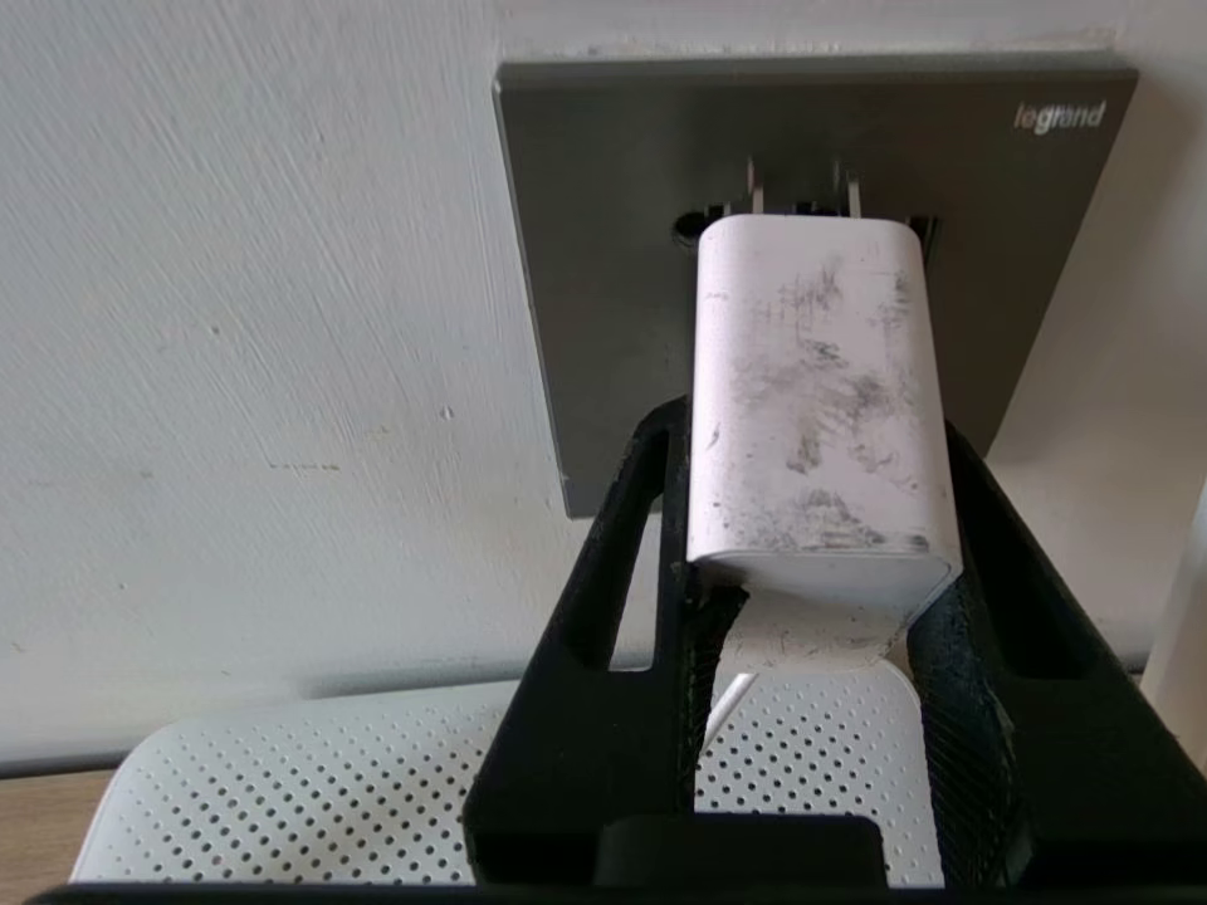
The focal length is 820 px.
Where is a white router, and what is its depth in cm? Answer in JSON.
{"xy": [297, 806], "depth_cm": 20.0}
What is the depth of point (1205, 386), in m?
0.175
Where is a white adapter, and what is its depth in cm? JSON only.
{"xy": [815, 389], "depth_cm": 10.0}
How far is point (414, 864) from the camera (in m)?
0.194
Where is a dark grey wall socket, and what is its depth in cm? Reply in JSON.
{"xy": [599, 253], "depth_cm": 12.5}
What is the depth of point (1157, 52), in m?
0.120
